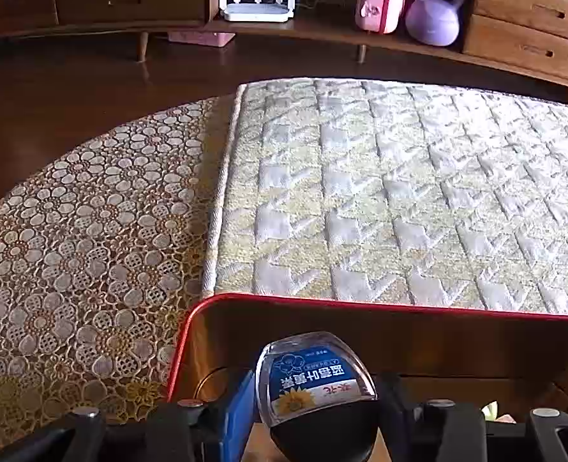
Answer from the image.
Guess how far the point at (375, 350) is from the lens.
7.6 inches
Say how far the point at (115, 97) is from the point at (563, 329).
58.8 inches
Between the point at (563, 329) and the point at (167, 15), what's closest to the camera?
the point at (563, 329)
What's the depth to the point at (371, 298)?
10.1 inches
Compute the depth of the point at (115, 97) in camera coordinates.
56.3 inches
